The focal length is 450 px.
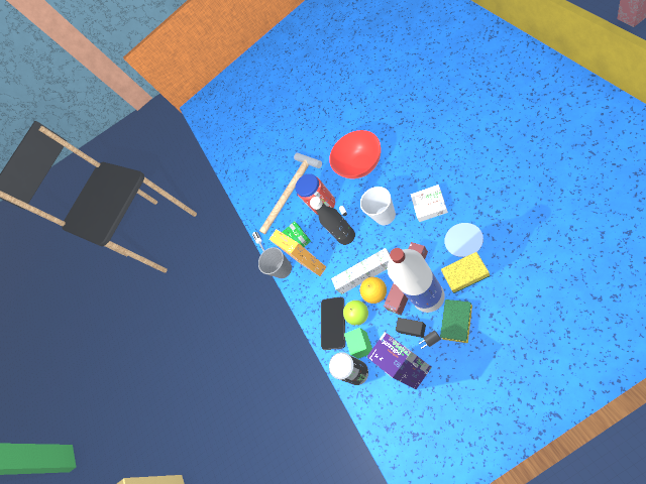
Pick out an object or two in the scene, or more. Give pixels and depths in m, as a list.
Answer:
- box (399, 361): 0.965 m
- jar (313, 189): 1.346 m
- bottle (333, 222): 1.265 m
- sponge (465, 272): 1.166 m

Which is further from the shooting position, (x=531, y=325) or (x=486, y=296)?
(x=486, y=296)

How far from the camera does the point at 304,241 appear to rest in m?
1.425

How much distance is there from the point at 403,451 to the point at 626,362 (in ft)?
1.758

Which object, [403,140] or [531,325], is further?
[403,140]

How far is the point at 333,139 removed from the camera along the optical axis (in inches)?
62.05

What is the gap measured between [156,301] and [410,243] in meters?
1.827

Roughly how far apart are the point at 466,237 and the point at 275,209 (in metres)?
0.639

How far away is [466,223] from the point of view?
1.246m

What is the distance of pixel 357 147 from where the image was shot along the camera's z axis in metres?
1.496

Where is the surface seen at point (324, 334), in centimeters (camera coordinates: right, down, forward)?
(0.4, 26.4, 128.7)

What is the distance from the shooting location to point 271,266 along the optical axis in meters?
1.439

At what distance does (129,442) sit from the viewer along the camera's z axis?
7.475 ft

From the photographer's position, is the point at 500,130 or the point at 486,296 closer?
the point at 486,296

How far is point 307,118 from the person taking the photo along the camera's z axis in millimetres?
1671

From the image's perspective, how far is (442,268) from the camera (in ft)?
3.925

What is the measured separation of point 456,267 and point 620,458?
925 millimetres

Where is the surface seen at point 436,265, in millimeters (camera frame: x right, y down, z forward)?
(313, 65, 1238)
